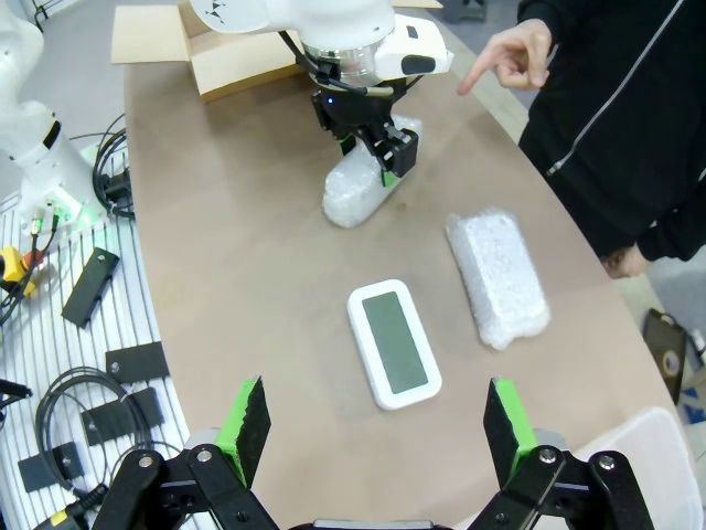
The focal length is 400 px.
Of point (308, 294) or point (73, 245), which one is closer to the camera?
point (308, 294)

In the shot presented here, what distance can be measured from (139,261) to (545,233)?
68.0 cm

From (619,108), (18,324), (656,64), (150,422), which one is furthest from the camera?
(18,324)

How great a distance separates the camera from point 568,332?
47.4 centimetres

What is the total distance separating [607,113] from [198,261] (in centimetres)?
62.7

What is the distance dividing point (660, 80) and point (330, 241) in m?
0.52

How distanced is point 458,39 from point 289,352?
7.793ft

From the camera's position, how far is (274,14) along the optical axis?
263 millimetres

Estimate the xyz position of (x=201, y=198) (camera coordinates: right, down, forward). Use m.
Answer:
(-0.218, -0.109, 0.543)

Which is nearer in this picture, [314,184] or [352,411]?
[352,411]

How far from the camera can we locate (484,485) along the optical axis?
0.40 metres

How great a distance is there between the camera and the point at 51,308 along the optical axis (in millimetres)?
611

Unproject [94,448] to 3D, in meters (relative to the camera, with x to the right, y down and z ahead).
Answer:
(-0.421, 0.284, 0.512)

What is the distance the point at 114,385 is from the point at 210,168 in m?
0.37

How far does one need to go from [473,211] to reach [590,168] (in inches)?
8.86

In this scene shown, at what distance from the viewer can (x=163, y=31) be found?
1.820ft

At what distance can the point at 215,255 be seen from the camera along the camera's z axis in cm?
50.6

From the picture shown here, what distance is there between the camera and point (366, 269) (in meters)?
0.50

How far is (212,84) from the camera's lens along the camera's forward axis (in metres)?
0.48

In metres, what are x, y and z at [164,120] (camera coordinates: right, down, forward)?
(-0.326, -0.265, 0.609)

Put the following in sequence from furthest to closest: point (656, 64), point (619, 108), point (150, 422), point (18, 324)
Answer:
point (18, 324), point (150, 422), point (619, 108), point (656, 64)

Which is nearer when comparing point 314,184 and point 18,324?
point 314,184

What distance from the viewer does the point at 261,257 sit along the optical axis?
0.51m
